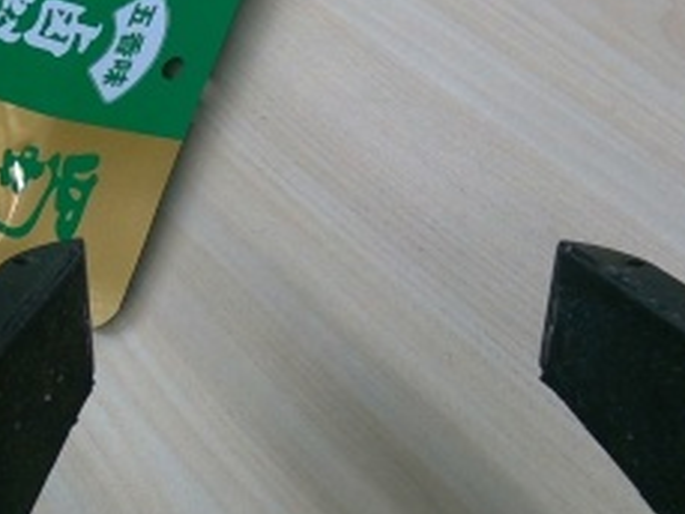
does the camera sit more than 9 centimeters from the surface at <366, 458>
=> Yes.
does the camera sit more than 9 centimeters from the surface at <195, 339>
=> Yes.
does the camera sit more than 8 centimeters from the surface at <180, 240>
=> Yes.
